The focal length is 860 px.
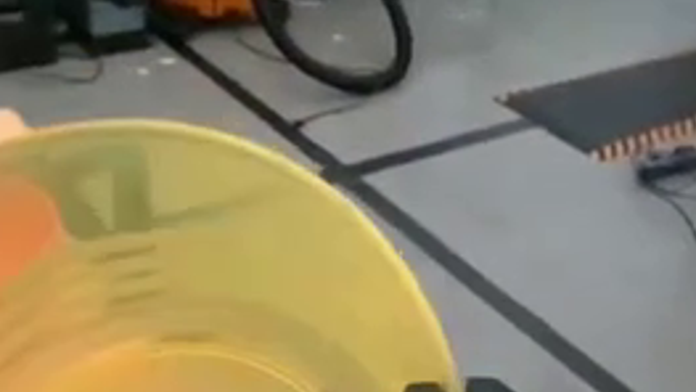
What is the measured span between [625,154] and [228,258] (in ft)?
8.867

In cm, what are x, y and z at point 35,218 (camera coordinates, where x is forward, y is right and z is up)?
(14.4, -5.2, -0.4)

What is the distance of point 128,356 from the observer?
15.3 centimetres

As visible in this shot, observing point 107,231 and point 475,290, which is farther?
point 475,290

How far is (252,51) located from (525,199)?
118.6 cm

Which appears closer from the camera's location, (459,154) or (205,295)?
(205,295)

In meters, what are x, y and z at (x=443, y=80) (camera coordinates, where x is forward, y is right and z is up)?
(3.039, 0.337, 0.399)

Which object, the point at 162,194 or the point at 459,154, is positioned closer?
the point at 162,194

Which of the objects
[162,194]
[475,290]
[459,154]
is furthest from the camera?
[459,154]

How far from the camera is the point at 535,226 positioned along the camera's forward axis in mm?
2308

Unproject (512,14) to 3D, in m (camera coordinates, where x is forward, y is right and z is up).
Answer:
(3.643, 0.691, 0.754)

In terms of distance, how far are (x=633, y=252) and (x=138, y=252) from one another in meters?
2.245

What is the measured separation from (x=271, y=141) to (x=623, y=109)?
126.5cm

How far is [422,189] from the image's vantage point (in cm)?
241.2

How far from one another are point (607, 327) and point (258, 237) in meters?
1.951

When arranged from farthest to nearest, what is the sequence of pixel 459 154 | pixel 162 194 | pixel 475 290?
1. pixel 459 154
2. pixel 475 290
3. pixel 162 194

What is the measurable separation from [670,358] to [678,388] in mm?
96

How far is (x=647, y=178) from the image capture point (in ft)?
8.451

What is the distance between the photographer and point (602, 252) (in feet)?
7.311

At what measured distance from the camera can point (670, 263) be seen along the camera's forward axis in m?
2.210

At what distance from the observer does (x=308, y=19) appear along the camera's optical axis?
3.319 m

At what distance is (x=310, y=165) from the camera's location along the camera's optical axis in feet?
8.072

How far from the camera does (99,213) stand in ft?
0.477
